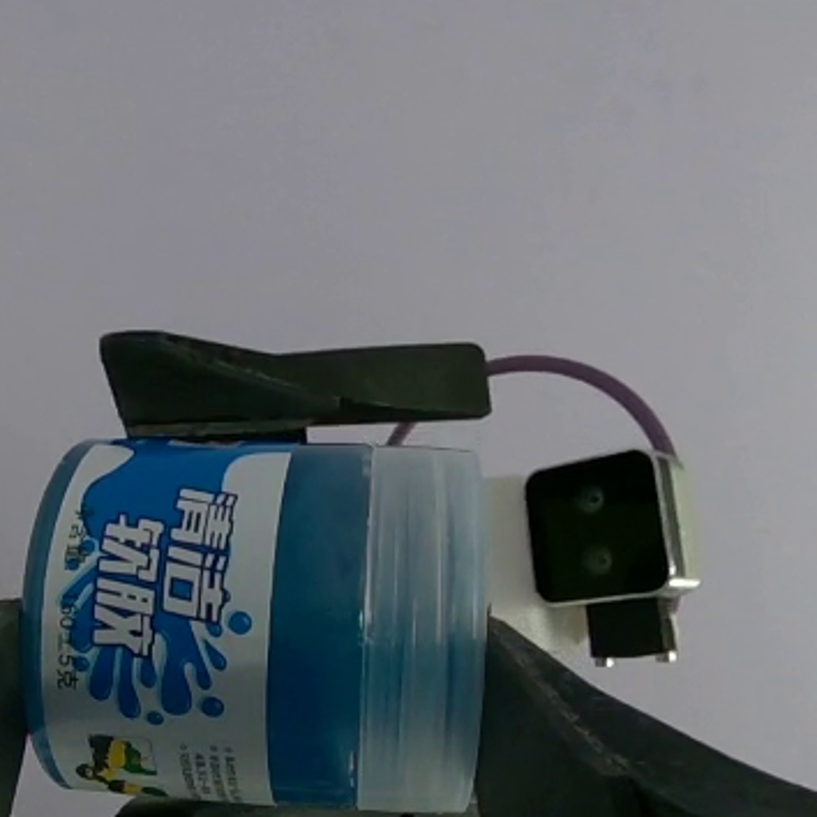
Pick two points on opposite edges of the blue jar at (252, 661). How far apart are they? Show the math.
Real span ≈ 5.7 cm
Edges: (246, 801), (262, 444)
Apparent span = √((262 − 246)² + (801 − 444)²) = 357 px
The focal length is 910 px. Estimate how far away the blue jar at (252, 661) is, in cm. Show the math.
Depth = focal length × real span ÷ apparent span = 910 × 5.7 ÷ 357 = 14.5 cm
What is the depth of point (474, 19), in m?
0.71
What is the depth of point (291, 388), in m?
0.21
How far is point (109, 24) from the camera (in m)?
0.71
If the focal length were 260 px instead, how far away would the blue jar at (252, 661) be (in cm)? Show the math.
Depth = focal length × real span ÷ apparent span = 260 × 5.7 ÷ 357 = 4.2 cm
